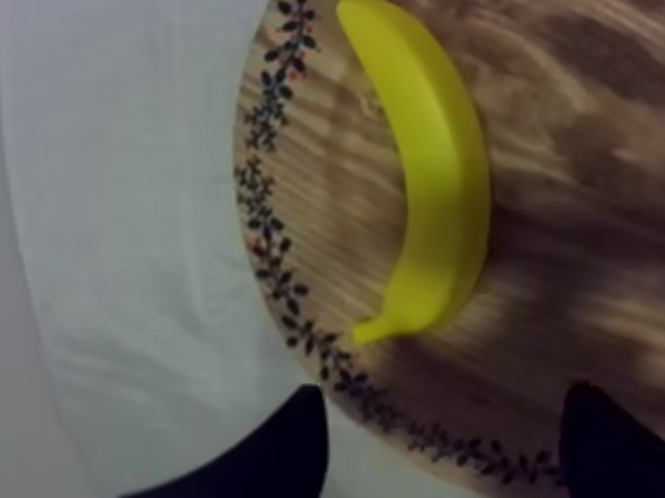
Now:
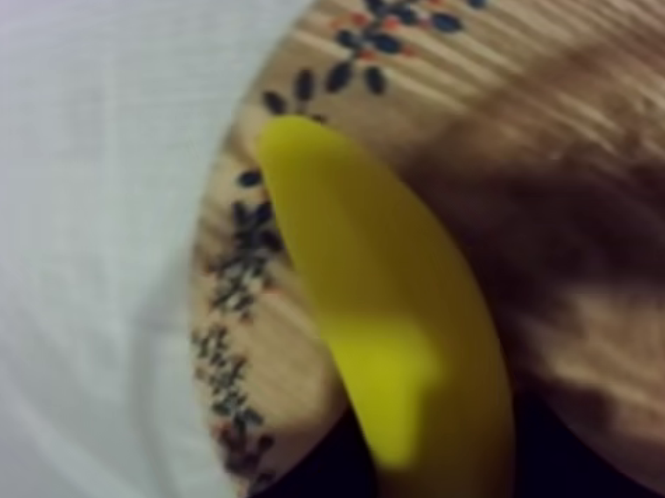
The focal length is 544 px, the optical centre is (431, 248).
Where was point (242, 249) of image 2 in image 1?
[269, 100]
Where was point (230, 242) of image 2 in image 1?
[261, 98]
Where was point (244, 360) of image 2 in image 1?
[271, 179]
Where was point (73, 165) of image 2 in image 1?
[149, 79]
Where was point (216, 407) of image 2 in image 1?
[251, 224]
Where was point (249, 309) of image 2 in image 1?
[273, 141]
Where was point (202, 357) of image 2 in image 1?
[242, 184]
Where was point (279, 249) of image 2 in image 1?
[290, 96]
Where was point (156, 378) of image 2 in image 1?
[209, 223]
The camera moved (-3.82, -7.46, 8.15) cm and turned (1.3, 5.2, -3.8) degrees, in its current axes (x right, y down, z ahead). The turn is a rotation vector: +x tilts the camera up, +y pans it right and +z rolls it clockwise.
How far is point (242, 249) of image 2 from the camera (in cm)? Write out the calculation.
In image 1: (269, 100)
Lens distortion: too large to triangulate
Depth by eye: about 16.7 cm
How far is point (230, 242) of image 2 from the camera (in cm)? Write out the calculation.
In image 1: (261, 98)
Lens distortion: too large to triangulate
Depth by eye: about 16.8 cm
